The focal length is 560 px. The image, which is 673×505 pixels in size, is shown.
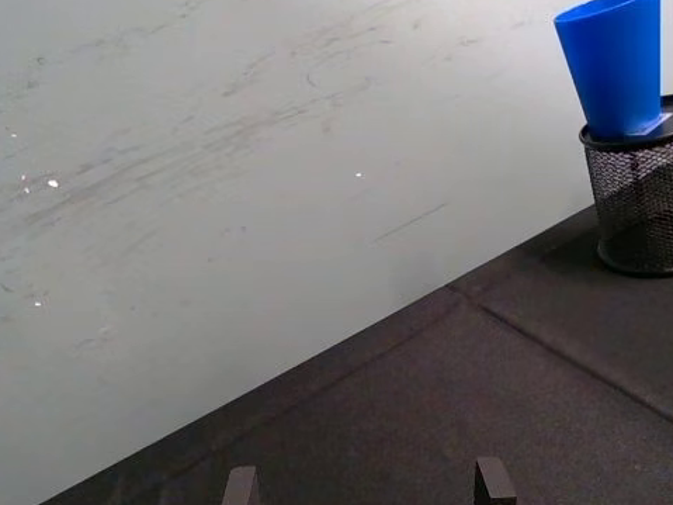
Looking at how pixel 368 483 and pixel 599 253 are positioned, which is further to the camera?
pixel 599 253

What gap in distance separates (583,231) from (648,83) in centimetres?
14.1

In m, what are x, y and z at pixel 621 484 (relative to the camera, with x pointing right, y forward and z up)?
(0.130, 0.247, -0.106)

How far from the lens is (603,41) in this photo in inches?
13.17

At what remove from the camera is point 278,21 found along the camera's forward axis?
0.619 m

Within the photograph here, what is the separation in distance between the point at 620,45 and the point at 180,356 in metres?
0.580

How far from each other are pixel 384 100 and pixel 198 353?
393 millimetres

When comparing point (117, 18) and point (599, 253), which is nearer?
point (599, 253)

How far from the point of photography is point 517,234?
0.795 meters

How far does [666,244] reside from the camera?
1.174ft

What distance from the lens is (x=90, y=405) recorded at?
68.5 centimetres

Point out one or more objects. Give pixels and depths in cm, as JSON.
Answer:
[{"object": "blue cup", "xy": [618, 62], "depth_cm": 33.8}]

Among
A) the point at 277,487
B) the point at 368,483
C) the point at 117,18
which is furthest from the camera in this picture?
the point at 117,18

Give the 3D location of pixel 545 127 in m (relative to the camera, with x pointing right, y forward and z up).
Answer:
(0.287, 0.754, 0.171)

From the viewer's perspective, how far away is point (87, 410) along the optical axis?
0.685 m

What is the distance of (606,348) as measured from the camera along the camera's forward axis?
0.328 m

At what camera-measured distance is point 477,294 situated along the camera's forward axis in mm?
433

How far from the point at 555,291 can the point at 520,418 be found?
12.6 centimetres
